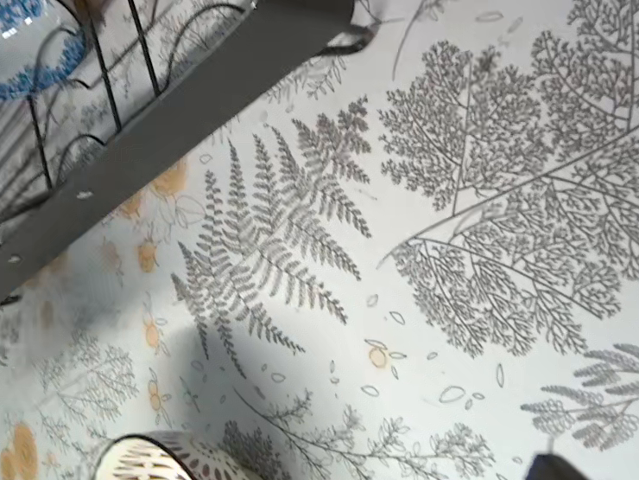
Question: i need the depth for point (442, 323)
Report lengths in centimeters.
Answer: 23.7 cm

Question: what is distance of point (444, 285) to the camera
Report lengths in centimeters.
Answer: 23.4 cm

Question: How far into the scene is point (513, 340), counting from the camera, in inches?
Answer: 8.7 in

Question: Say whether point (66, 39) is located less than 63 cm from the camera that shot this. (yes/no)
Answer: yes

